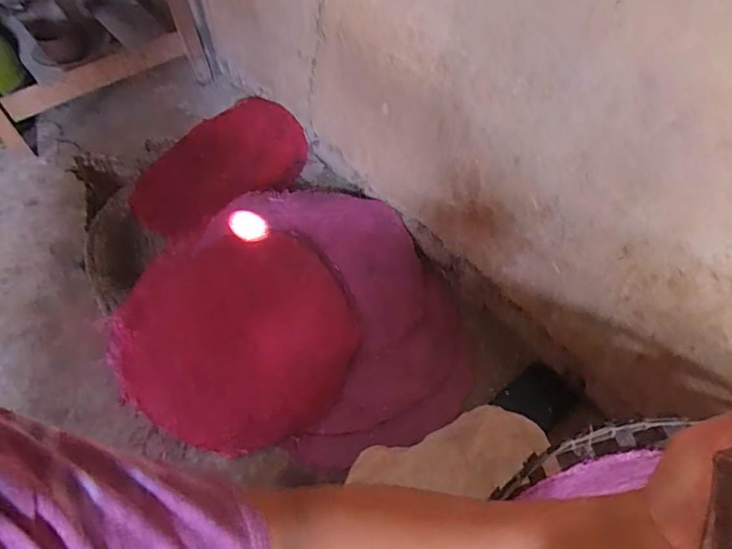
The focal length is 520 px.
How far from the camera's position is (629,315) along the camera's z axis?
587mm

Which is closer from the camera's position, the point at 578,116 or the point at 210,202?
the point at 578,116

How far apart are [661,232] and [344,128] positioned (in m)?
0.61

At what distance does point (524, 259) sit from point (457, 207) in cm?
13.1

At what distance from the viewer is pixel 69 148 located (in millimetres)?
1223

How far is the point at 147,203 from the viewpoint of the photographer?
1.27 metres

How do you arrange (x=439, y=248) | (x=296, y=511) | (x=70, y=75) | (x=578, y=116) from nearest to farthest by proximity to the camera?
(x=296, y=511) < (x=578, y=116) < (x=439, y=248) < (x=70, y=75)

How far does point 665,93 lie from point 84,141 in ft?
4.03

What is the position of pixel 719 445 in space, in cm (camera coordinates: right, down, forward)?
(20.9, 10.1, 29.7)

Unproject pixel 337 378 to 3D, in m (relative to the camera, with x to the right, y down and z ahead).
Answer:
(-0.044, 0.161, 0.806)

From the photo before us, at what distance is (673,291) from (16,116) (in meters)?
1.28

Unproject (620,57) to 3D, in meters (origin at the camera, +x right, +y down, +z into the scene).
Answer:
(0.218, -0.186, 0.435)

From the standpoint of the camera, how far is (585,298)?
632 mm

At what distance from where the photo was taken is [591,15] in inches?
17.27

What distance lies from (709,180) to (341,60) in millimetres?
574

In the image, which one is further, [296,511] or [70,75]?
[70,75]

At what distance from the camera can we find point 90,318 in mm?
896

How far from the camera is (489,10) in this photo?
0.53 metres

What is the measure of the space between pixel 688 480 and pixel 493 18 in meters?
0.46

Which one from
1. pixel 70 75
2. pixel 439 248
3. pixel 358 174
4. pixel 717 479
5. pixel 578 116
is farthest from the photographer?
pixel 70 75

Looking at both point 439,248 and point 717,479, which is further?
point 439,248

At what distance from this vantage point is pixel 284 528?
0.32 meters

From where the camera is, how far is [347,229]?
3.129 feet
